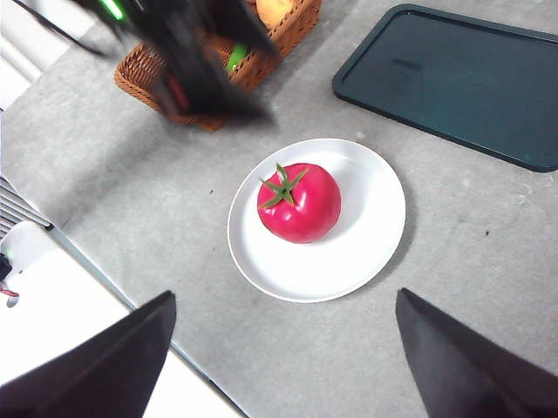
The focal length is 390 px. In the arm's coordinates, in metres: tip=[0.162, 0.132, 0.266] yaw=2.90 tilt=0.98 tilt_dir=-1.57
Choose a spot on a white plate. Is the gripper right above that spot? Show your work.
White plate: pixel (320, 270)
Where the gripper would land: (386, 398)
Offset right in the image ≈ -0.046 m
Offset up in the image ≈ 0.112 m
Image right, in the arm's axes = (cos(yaw), sin(yaw)) = (cos(2.90), sin(2.90)) = (-0.971, 0.239)
Image up, in the arm's axes = (-sin(yaw), cos(yaw)) = (-0.239, -0.971)
Move = offset right × image right + offset up × image up = -0.046 × (-0.971, 0.239) + 0.112 × (-0.239, -0.971) = (0.018, -0.120) m
Goal = tip + move = (0.162, 0.132) + (0.018, -0.120) = (0.180, 0.012) m
Distance to move = √(0.018² + (-0.120)²) = 0.121 m
Lined up (within 0.02 m)? 0.121 ≥ 0.02, so no
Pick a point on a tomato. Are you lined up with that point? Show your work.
Tomato: pixel (299, 199)
Where the gripper would land: (386, 398)
Offset right in the image ≈ -0.047 m
Offset up in the image ≈ 0.153 m
Image right, in the arm's axes = (cos(yaw), sin(yaw)) = (cos(2.90), sin(2.90)) = (-0.971, 0.239)
Image up, in the arm's axes = (-sin(yaw), cos(yaw)) = (-0.239, -0.971)
Move = offset right × image right + offset up × image up = -0.047 × (-0.971, 0.239) + 0.153 × (-0.239, -0.971) = (0.009, -0.160) m
Goal = tip + move = (0.162, 0.132) + (0.009, -0.160) = (0.171, -0.028) m
Distance to move = √(0.009² + (-0.160)²) = 0.160 m
Lined up (within 0.02 m)? 0.160 ≥ 0.02, so no
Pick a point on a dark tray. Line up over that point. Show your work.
Dark tray: pixel (472, 82)
Where the gripper would land: (386, 398)
Offset right in the image ≈ 0.132 m
Offset up in the image ≈ 0.305 m
Image right, in the arm's axes = (cos(yaw), sin(yaw)) = (cos(2.90), sin(2.90)) = (-0.971, 0.239)
Image up, in the arm's axes = (-sin(yaw), cos(yaw)) = (-0.239, -0.971)
Move = offset right × image right + offset up × image up = 0.132 × (-0.971, 0.239) + 0.305 × (-0.239, -0.971) = (-0.201, -0.265) m
Goal = tip + move = (0.162, 0.132) + (-0.201, -0.265) = (-0.039, -0.133) m
Distance to move = √((-0.201)² + (-0.265)²) = 0.333 m
Lined up already (within 0.02 m)? 0.333 ≥ 0.02, so no
